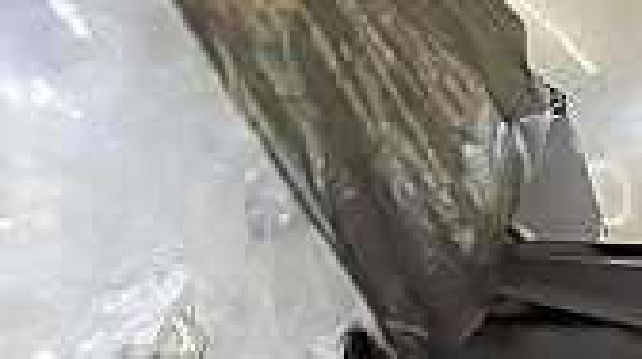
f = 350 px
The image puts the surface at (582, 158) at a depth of 58.4 centimeters.
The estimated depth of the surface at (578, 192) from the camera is 55.0 centimeters.
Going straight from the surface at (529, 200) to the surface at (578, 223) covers 10.6 centimeters.
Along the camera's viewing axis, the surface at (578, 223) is 54.4 centimeters out.
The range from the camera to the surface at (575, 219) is 54.0 centimeters.
